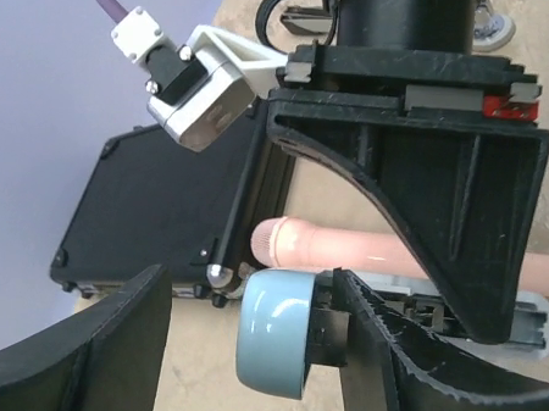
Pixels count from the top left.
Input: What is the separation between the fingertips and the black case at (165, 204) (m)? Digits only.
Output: 0.351
